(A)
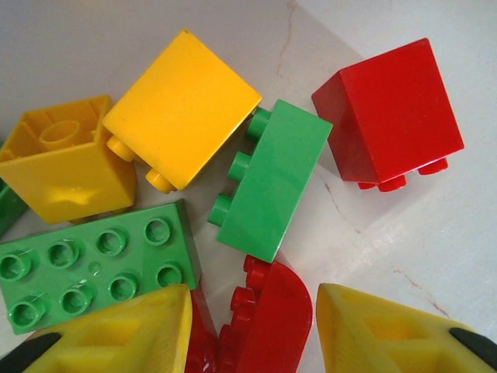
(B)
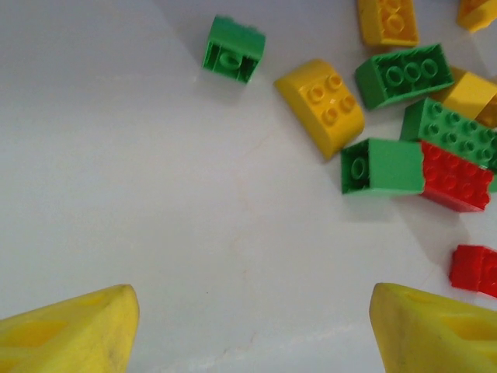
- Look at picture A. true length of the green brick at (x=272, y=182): 0.047 m
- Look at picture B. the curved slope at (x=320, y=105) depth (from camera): 0.190 m
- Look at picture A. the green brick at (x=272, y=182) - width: 0.024 m
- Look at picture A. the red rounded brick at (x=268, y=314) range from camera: 0.098 m
